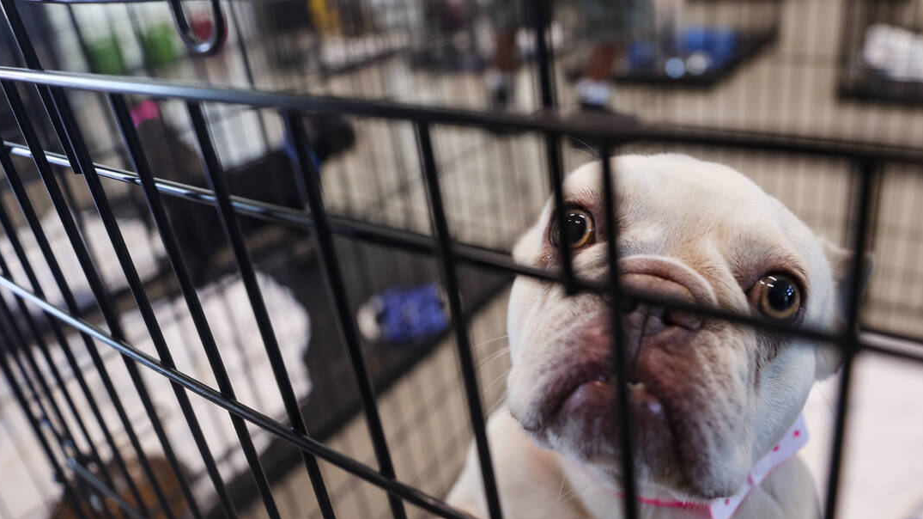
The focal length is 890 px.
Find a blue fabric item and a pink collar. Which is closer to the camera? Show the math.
Blue fabric item: pixel (410, 312), depth ≈ 153.4 cm
Pink collar: pixel (754, 479), depth ≈ 52.5 cm
Comparison: 52.5 < 153.4
Answer: pink collar
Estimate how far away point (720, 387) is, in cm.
41.0
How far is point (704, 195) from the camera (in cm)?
49.4
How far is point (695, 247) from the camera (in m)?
0.472
